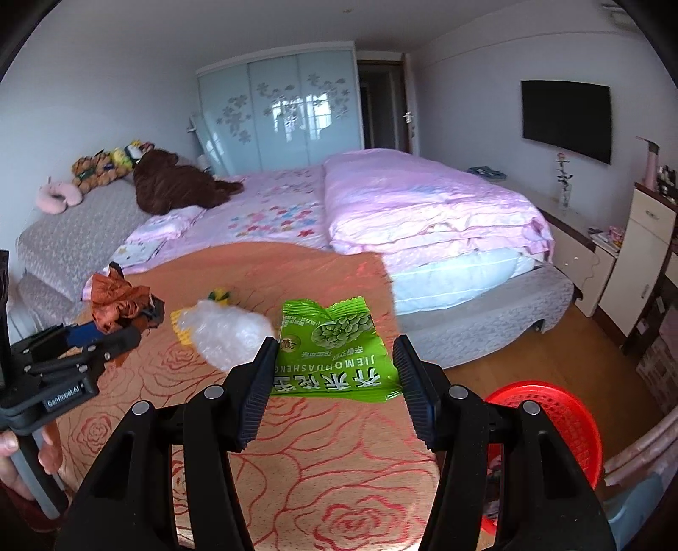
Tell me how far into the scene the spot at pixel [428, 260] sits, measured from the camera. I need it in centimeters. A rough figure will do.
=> It's 75 centimeters away.
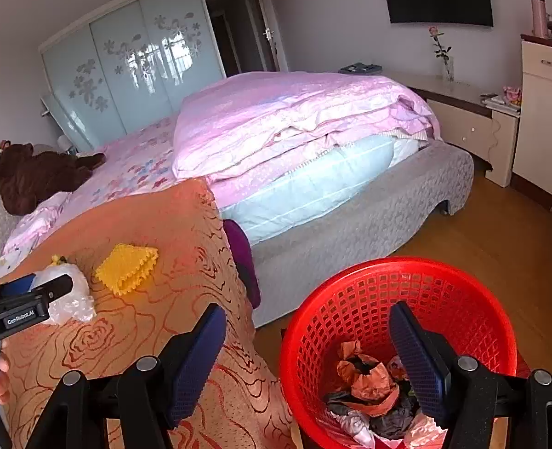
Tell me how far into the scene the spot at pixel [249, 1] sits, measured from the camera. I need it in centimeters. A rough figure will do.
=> It's 302 centimeters away.
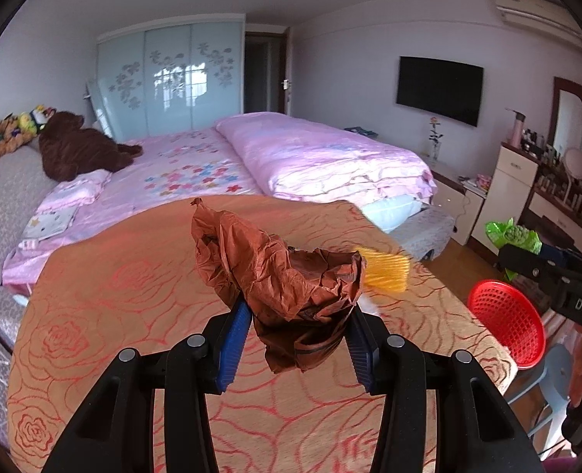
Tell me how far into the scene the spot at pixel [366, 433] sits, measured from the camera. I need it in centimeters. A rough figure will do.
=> It's 13 centimeters away.
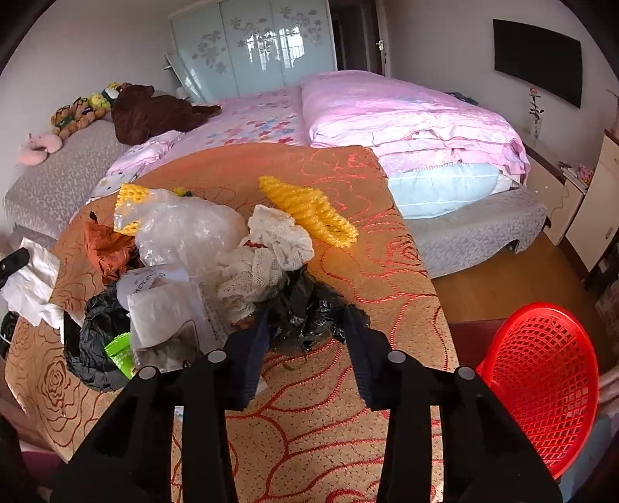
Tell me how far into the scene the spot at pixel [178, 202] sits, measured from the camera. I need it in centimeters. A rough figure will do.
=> It's 15 centimeters away.
